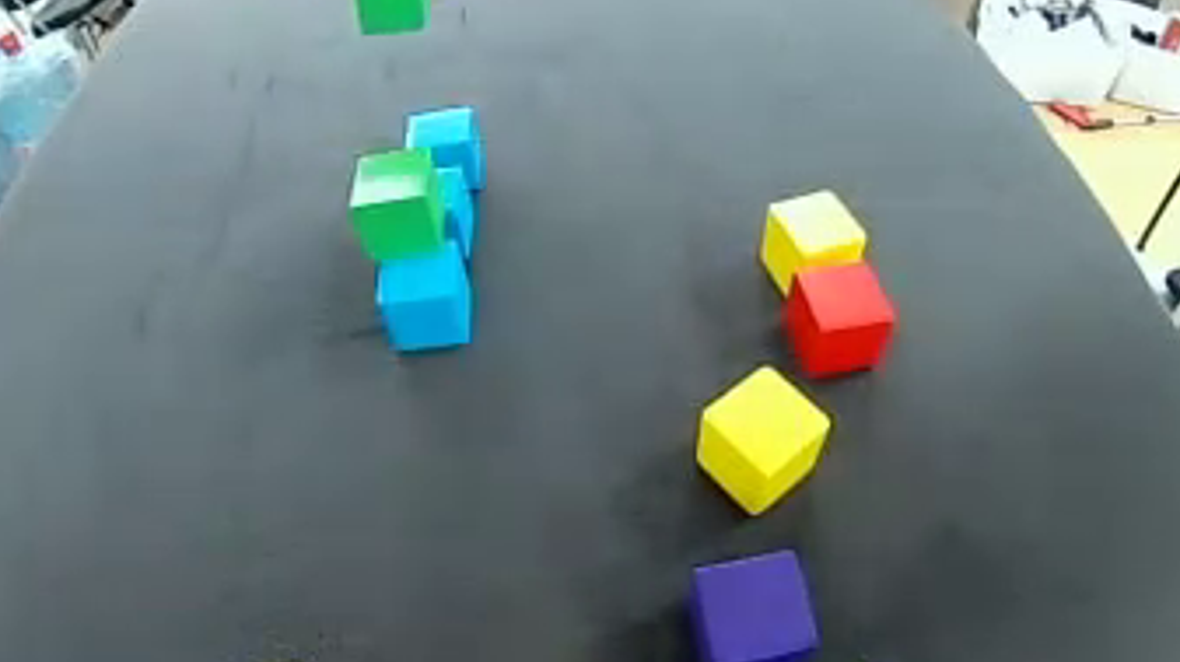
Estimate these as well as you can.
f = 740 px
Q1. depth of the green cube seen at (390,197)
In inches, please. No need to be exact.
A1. 10 in

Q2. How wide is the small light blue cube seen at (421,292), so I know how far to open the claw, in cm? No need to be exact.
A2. 3 cm

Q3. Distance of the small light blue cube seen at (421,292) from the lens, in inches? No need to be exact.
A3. 10 in

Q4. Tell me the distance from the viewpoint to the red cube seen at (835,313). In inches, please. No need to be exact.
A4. 10 in

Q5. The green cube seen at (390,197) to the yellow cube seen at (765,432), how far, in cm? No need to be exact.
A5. 15 cm

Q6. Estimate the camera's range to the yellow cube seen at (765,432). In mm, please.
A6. 224 mm

